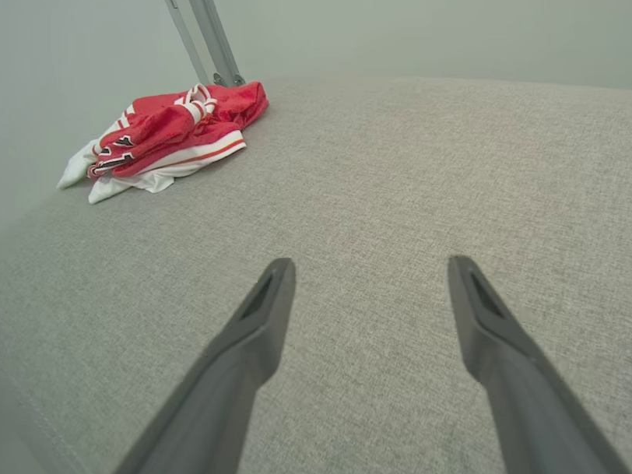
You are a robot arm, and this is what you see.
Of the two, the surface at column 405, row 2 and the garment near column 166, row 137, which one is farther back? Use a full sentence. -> Of the surface at column 405, row 2 and the garment near column 166, row 137, the one sitting further away is the surface at column 405, row 2.
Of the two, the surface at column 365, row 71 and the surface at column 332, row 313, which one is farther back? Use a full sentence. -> Of the surface at column 365, row 71 and the surface at column 332, row 313, the one sitting further away is the surface at column 365, row 71.
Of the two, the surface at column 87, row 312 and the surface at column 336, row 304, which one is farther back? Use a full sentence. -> Of the surface at column 87, row 312 and the surface at column 336, row 304, the one sitting further away is the surface at column 87, row 312.
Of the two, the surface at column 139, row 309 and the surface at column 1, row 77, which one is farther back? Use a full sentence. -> Of the surface at column 139, row 309 and the surface at column 1, row 77, the one sitting further away is the surface at column 1, row 77.
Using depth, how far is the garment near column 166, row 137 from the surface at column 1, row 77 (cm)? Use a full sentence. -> Measured point to point, the garment near column 166, row 137 and the surface at column 1, row 77 are 53.8 centimetres apart.
